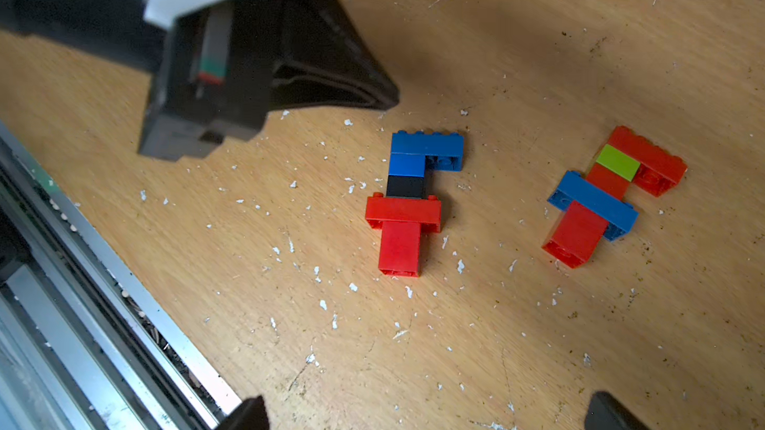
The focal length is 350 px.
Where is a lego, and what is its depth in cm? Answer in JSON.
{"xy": [662, 169], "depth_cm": 29.1}
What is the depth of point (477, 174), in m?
0.333
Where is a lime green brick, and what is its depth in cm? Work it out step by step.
Pixel: (613, 157)
Endpoints: (601, 152), (635, 172)
Size in the image = √((635 − 601)² + (172 − 152)²) = 39 px
Real size ≈ 3.1 cm
Depth = focal length × real size / size in the image = 350 × 3.1 / 39 = 27.8 cm
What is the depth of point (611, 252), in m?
0.305
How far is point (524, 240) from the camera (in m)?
0.313
